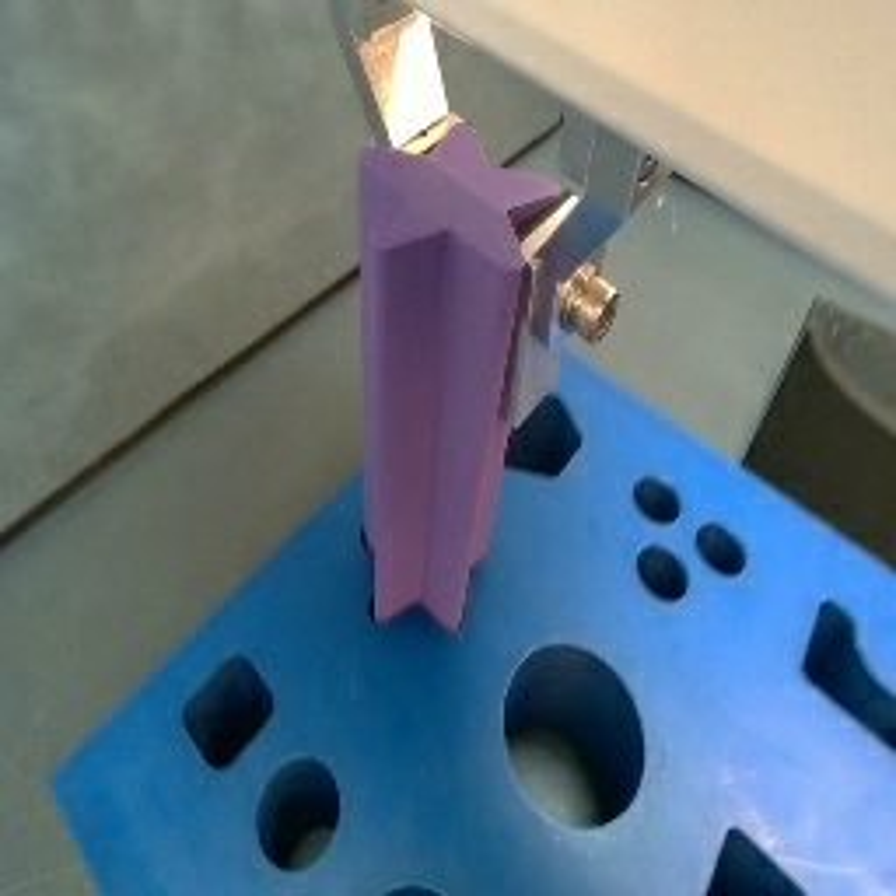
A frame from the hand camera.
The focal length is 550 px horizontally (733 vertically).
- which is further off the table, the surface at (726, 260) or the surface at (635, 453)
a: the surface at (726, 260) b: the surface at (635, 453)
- b
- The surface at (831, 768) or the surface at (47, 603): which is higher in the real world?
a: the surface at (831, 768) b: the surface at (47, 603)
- a
